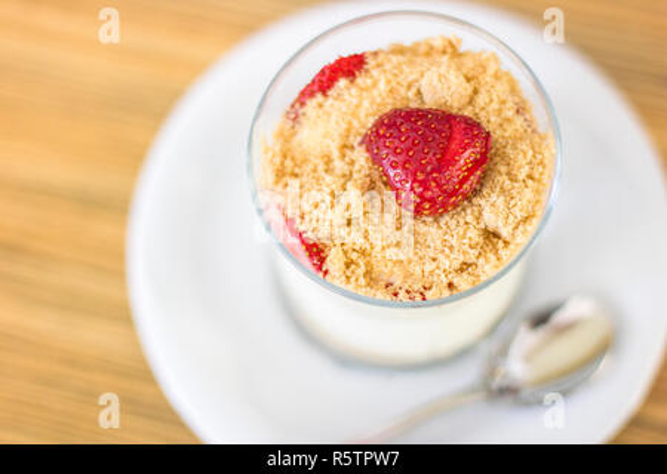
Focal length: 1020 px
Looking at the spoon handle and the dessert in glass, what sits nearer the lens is the dessert in glass.
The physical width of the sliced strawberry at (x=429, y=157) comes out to 2.9 centimetres.
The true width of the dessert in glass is 8.6 centimetres.
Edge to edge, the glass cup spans 7.6 centimetres.
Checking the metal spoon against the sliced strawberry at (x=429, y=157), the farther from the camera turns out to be the metal spoon.
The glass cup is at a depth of 25.6 centimetres.
